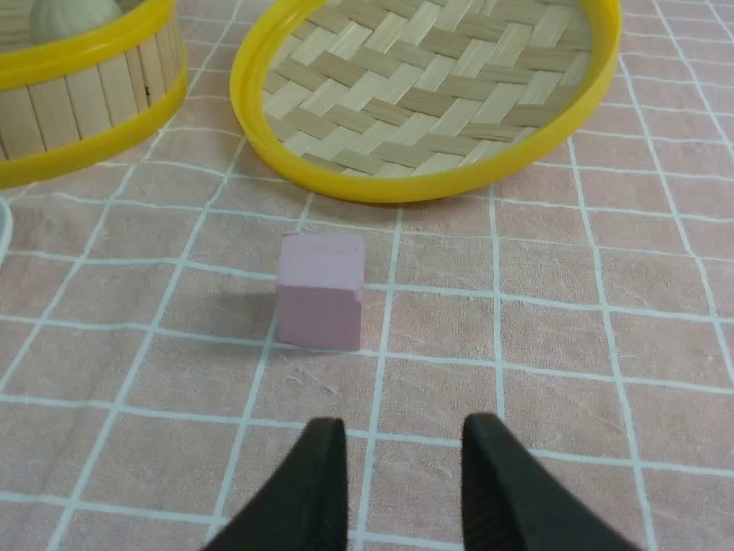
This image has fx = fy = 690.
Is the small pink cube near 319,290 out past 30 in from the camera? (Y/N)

N

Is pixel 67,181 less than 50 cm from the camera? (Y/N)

Y

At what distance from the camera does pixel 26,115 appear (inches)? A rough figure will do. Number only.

14

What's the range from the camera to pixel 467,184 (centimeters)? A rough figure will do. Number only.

34

